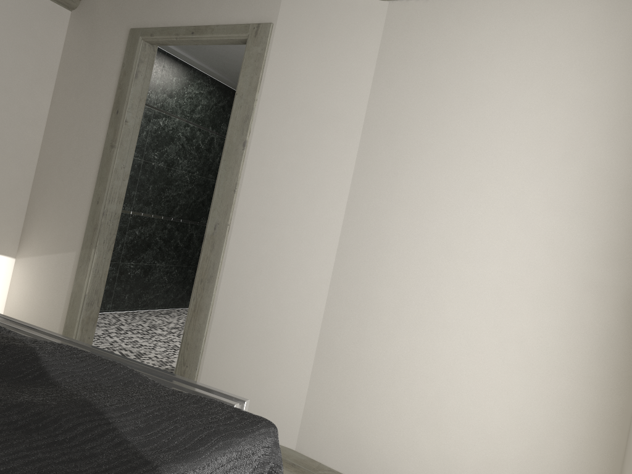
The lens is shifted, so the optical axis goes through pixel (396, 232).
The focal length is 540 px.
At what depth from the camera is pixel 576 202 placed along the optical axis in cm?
252

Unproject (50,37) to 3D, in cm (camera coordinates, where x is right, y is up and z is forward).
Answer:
(-290, 164, 452)

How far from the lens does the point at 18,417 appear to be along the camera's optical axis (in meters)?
1.06

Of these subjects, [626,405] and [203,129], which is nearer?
[626,405]

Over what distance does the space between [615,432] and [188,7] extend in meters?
3.81

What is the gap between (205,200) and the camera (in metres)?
6.65

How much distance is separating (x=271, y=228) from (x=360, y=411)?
1208 millimetres

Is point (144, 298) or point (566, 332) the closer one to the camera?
point (566, 332)

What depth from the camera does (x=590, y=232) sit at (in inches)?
97.5

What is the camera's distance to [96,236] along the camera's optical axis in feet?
13.3

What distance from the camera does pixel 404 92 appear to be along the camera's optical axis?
306 cm

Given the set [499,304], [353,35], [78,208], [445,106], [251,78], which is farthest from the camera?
[78,208]

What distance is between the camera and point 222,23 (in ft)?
12.1

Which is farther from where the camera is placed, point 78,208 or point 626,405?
point 78,208

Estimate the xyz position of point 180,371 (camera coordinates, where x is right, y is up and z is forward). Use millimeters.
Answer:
(-1384, -888, 3448)

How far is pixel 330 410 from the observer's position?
3.04 metres

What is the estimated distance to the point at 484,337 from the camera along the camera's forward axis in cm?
266

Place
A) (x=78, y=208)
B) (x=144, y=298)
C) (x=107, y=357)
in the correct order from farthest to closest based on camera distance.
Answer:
1. (x=144, y=298)
2. (x=78, y=208)
3. (x=107, y=357)

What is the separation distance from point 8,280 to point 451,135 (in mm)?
4065

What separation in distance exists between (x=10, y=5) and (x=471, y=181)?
3.96 metres

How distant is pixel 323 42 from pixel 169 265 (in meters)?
4.01

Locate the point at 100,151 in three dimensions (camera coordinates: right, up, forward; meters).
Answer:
(-2.30, 0.63, 4.19)

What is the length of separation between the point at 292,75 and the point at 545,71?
5.10ft
